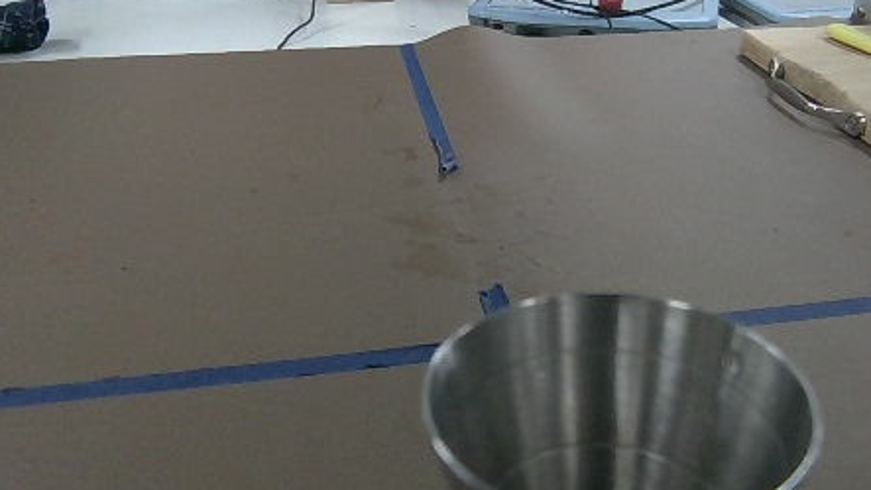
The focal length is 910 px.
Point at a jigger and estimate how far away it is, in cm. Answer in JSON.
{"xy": [624, 439], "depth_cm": 16.1}
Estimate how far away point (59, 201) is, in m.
0.436
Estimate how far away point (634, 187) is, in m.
0.454
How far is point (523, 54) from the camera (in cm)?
66.4
